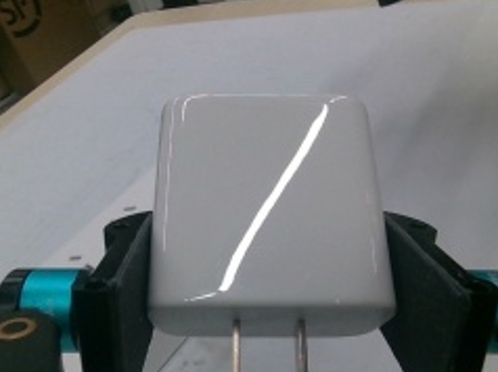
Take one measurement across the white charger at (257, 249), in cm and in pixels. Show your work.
Physical span ≈ 5.0 cm
Edge pixels: (151, 249), (386, 249)
Span in the image = 386 − 151 = 235 px
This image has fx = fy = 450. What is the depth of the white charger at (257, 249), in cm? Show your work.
Distance = focal length × physical span / span in the image = 450 × 5.0 / 235 = 9.6 cm
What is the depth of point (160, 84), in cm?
45.1
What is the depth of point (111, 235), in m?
0.099
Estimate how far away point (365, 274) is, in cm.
9.2
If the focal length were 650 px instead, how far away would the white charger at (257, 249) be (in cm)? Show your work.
Distance = focal length × physical span / span in the image = 650 × 5.0 / 235 = 13.8 cm
